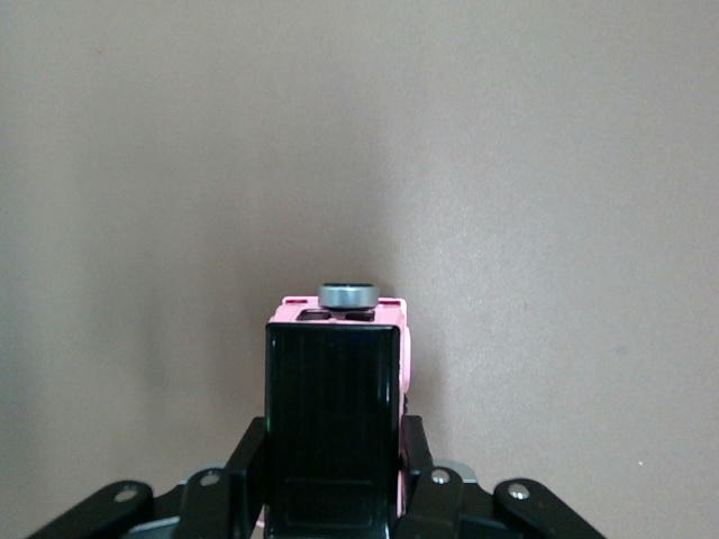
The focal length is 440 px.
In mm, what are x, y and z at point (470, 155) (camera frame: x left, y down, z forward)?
(-45, -50, 182)

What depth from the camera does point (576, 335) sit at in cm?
18.2

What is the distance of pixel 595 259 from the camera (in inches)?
7.13

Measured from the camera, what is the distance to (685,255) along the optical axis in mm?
180

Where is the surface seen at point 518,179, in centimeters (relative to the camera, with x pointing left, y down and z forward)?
(-6.5, -4.0, 18.1)

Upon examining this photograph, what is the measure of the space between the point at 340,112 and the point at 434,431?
14.0 cm

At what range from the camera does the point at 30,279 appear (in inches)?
7.36

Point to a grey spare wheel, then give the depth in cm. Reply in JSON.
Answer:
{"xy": [349, 295], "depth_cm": 14.8}

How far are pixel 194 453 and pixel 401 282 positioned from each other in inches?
4.54

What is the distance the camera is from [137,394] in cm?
18.7

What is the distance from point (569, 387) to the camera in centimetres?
18.2

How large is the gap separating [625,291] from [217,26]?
205 millimetres

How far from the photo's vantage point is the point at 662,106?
0.588 feet

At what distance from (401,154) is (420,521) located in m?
0.137

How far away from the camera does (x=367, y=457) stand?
0.135 meters
